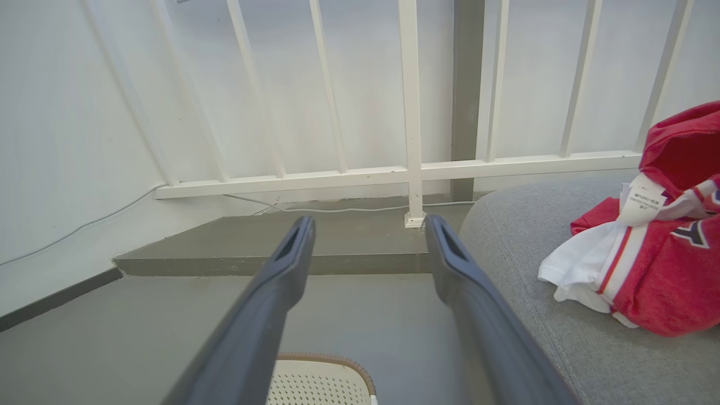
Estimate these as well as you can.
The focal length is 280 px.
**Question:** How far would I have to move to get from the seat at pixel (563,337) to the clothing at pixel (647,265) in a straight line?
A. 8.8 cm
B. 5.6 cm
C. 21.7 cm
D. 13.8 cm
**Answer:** A

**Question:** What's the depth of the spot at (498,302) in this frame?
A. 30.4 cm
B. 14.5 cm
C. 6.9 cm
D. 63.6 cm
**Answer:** C

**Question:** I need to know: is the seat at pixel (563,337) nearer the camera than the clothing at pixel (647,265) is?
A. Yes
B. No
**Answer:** B

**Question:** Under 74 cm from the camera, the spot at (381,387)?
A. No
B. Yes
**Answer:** B

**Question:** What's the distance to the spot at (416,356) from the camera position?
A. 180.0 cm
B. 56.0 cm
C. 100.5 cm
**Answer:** B

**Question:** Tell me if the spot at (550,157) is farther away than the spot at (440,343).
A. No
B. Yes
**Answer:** B

